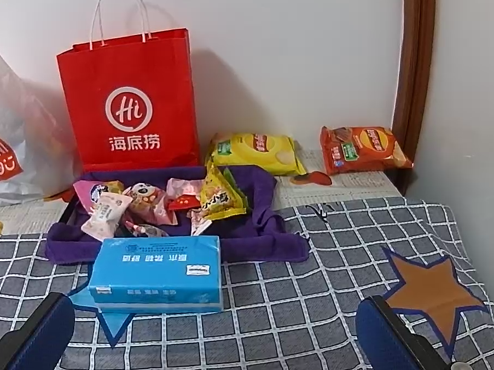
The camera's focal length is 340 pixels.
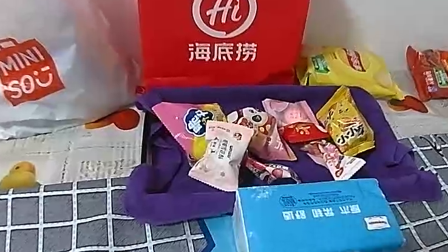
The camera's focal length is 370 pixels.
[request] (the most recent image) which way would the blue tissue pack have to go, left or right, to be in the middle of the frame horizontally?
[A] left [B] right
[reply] A
